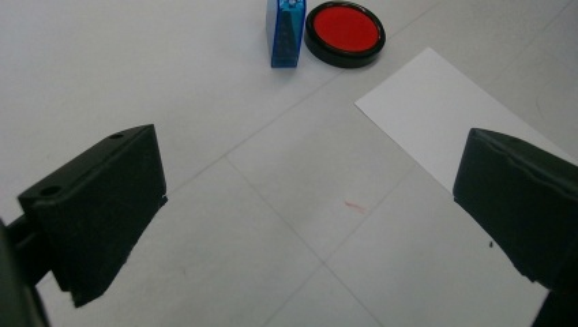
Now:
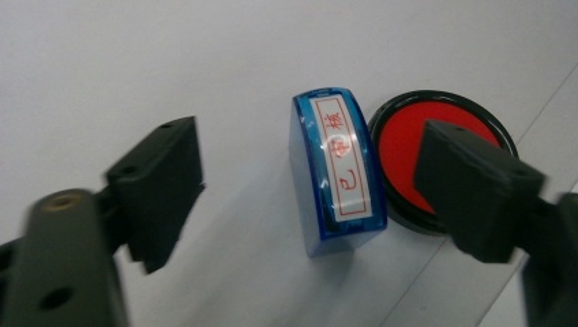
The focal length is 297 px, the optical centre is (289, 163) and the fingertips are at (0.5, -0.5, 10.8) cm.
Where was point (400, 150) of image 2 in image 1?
[323, 25]
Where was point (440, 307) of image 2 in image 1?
[338, 94]
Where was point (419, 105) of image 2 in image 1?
[333, 8]
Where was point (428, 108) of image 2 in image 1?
[339, 10]
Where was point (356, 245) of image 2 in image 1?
[298, 65]
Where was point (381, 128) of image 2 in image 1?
[315, 15]
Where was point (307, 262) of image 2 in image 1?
[270, 70]
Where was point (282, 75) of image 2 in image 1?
out of view
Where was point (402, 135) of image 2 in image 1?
[325, 19]
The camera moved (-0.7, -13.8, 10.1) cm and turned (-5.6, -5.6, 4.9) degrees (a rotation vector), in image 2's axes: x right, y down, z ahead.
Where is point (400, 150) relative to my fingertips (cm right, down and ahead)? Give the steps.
Match in image 1: (323, 25)
Lens distortion: small
Corrected for the turn = (323, 25) rotated by (5.6, 5.6, -4.9) degrees = (341, -18)
Shift in y = -18 - 150 = -168 px
Pixels from centre = -18 - 163 = -181 px
Depth = (focal length × move down - pixels from centre × move ahead) / shift = (297 × (-13.8) - (-181) × 10.1) / (-168) = (-4098.6 - (-1828.1)) / (-168) = -2270.5 / (-168) = 13.5 cm
Right of the camera = (x - centre x) × depth / focal length = (400 - 289) × 13.5 / 297 = 5.0 cm
Down from the camera = (y - centre y) × depth / focal length = (150 - 163) × 13.5 / 297 = -0.6 cm
From the fingertips = (right, down, depth) - fingertips = (5.0, -0.6, 13.5) - (0.5, -0.5, 10.8) = (4.5, -0.1, 2.7) cm
Between the fingers? no
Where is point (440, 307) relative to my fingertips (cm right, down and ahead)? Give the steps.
Match in image 1: (338, 94)
Lens distortion: small
Corrected for the turn = (338, 94) rotated by (5.6, 5.6, -4.9) degrees = (363, 55)
Shift in y = 55 - 307 = -252 px
Pixels from centre = 55 - 163 = -108 px
Depth = (focal length × move down - pixels from centre × move ahead) / shift = (297 × (-13.8) - (-108) × 10.1) / (-252) = (-4098.6 - (-1090.8)) / (-252) = -3007.8 / (-252) = 11.9 cm
Right of the camera ≈ 6.2 cm
Down from the camera ≈ 5.8 cm
From the fingertips = (right, down, depth) - fingertips = (6.2, 5.8, 11.9) - (0.5, -0.5, 10.8) = (5.7, 6.3, 1.1) cm
Between the fingers? no
